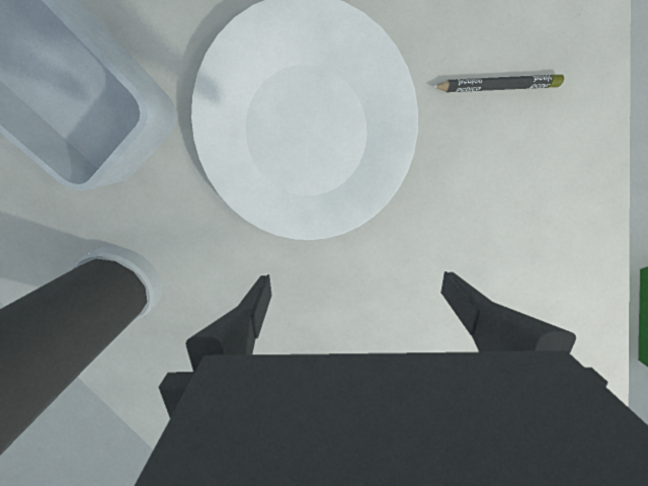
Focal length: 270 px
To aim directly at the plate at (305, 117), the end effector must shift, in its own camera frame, up.
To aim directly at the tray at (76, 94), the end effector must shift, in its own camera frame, up.
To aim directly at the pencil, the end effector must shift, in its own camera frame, up.
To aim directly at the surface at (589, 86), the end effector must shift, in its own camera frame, up.
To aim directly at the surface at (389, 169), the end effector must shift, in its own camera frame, up.
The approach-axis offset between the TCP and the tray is 0.155 metres.
